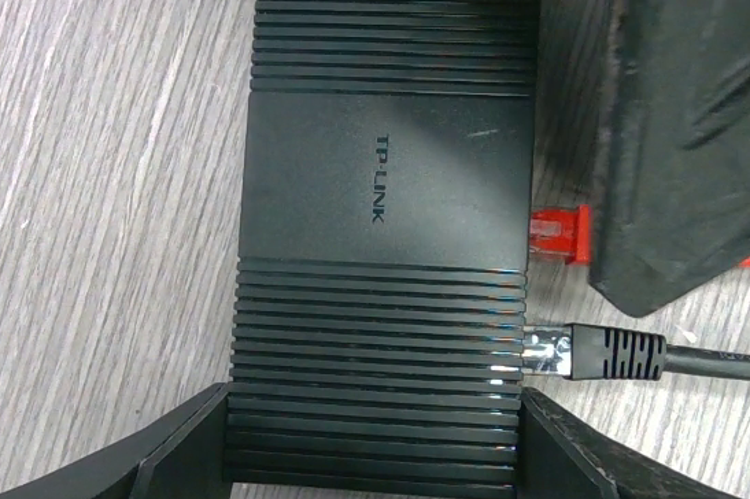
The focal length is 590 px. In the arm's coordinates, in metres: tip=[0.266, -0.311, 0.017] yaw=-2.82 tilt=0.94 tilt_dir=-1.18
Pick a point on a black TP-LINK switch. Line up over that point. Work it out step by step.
Black TP-LINK switch: at (385, 232)
Spot straight below the gripper: (366, 398)
Offset right in the image ≈ 0.007 m
Offset up in the image ≈ 0.037 m
Image right, in the arm's axes = (cos(yaw), sin(yaw)) = (cos(-2.82), sin(-2.82)) = (-0.949, -0.316)
Image up, in the arm's axes = (-sin(yaw), cos(yaw)) = (0.316, -0.949)
Move = offset right × image right + offset up × image up = 0.007 × (-0.949, -0.316) + 0.037 × (0.316, -0.949) = (0.005, -0.037) m
Target = tip + move = (0.266, -0.311) + (0.005, -0.037) = (0.271, -0.348) m
Distance to move = √(0.005² + (-0.037)²) = 0.037 m
Lined up before the move (within 0.02 m)? 0.037 ≥ 0.02, so no
